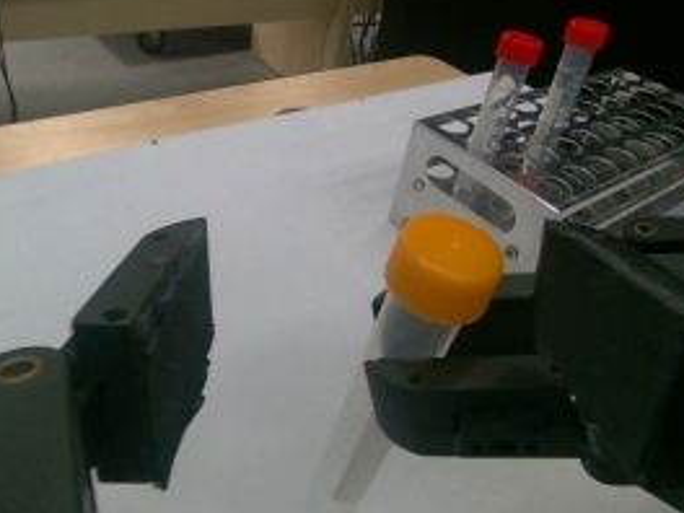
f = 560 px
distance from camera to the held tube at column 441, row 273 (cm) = 10.0
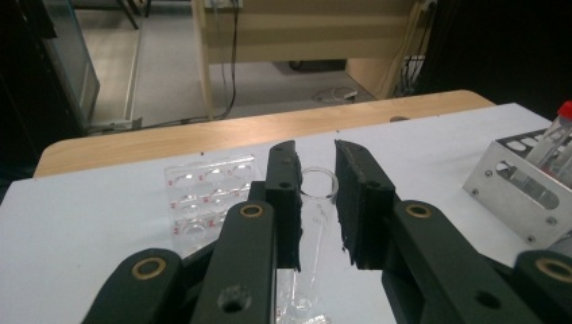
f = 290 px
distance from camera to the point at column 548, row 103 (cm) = 101.7
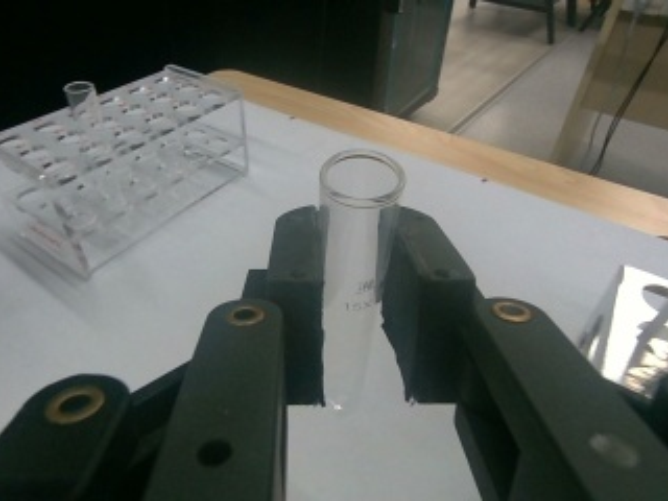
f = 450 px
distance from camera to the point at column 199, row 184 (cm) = 35.5
